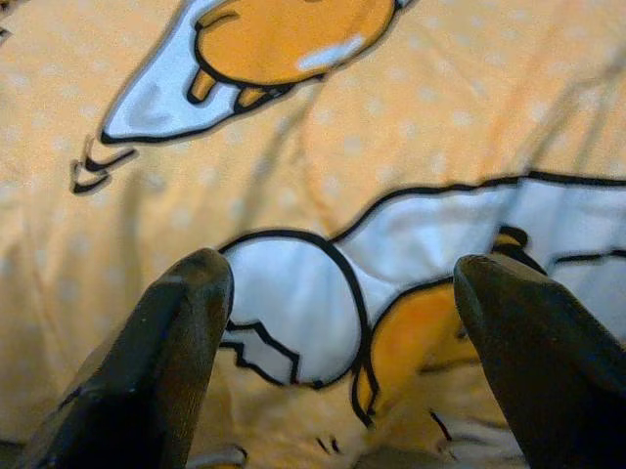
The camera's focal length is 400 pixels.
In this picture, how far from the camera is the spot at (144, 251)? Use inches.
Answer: The spot at (144, 251) sits about 7.7 in away.
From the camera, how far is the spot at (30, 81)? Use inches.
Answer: Somewhere near 9.3 in.
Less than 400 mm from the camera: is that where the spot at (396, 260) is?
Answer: Yes
